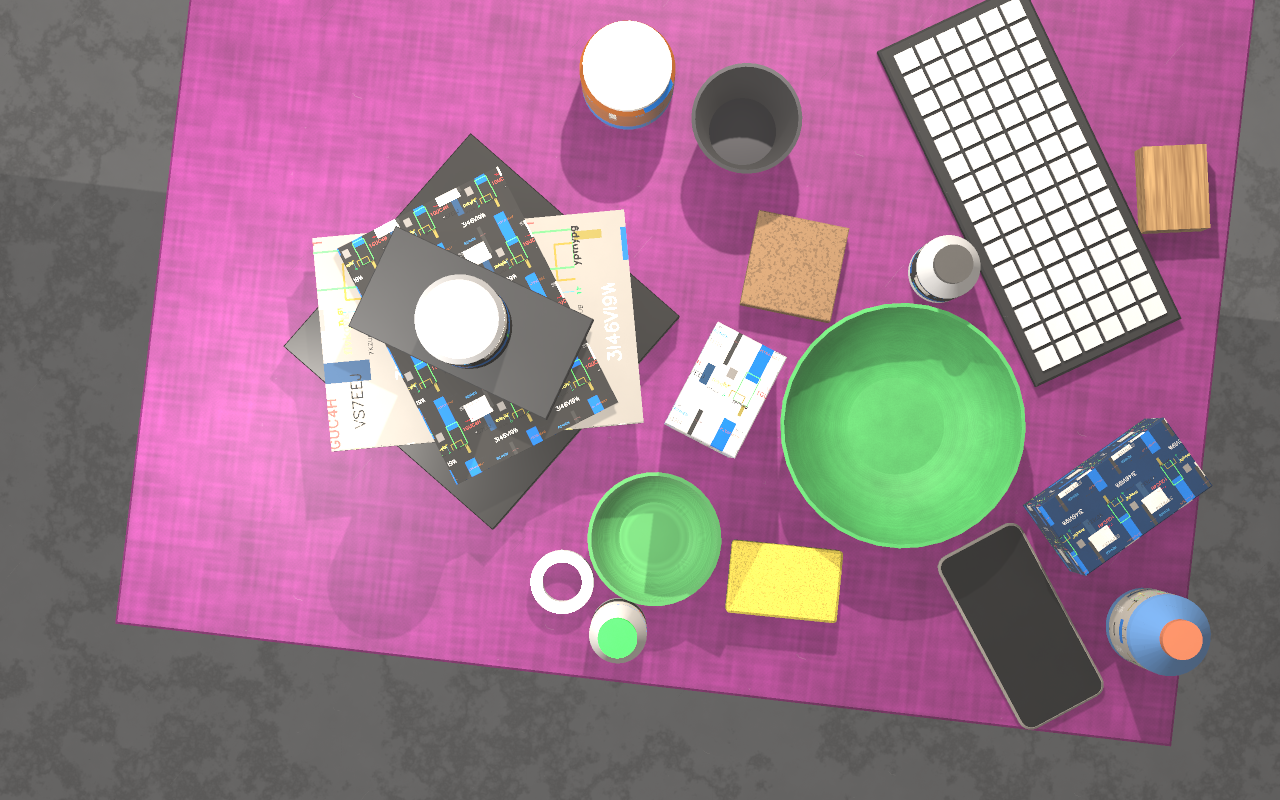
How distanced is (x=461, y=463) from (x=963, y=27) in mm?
537

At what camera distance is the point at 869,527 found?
2120mm

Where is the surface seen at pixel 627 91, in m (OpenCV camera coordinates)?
(-0.010, -0.238, 2.051)

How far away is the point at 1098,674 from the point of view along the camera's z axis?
2148 mm

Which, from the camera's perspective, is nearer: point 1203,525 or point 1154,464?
point 1154,464

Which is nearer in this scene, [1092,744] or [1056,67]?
[1056,67]

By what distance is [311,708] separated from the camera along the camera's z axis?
296.0 cm

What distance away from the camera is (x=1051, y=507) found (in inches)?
81.69

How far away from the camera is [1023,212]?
2.145 meters

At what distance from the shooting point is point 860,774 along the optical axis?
2.959m

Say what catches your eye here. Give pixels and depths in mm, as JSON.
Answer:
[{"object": "phone", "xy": [1020, 626], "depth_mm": 2148}]

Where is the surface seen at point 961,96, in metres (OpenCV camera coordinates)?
(0.260, -0.246, 2.149)

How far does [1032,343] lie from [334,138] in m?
0.590

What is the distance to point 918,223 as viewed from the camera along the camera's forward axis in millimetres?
2162

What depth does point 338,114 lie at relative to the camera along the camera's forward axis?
2163 millimetres

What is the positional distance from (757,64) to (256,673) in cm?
117.6

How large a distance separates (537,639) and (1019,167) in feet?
1.792
